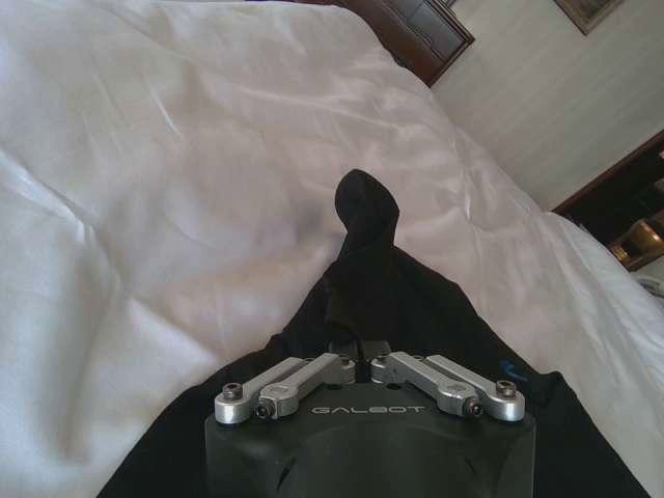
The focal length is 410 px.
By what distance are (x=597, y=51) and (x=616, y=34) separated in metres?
0.139

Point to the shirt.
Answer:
(365, 213)

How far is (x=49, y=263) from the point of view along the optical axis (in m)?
0.166

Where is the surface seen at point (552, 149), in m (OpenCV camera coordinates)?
(1.753, -0.838, 3.271)

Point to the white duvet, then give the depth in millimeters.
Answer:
(157,187), 217 millimeters

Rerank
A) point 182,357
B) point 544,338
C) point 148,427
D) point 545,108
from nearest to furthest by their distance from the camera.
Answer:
point 148,427 < point 182,357 < point 544,338 < point 545,108

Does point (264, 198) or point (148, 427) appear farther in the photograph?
point (264, 198)

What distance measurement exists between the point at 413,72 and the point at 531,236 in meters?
2.132

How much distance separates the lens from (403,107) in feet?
2.939

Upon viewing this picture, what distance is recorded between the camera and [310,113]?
463 mm

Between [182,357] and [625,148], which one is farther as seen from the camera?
[625,148]

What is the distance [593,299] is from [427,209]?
0.607 meters

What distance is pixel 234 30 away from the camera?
456 mm

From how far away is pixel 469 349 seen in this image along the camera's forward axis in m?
0.356

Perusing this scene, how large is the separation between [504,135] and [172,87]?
11.322 ft

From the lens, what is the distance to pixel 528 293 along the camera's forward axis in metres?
0.633

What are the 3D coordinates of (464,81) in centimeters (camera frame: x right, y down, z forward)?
(99.9, -132.8, 313.2)

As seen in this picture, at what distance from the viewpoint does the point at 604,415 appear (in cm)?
53.1

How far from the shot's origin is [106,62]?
23.7cm
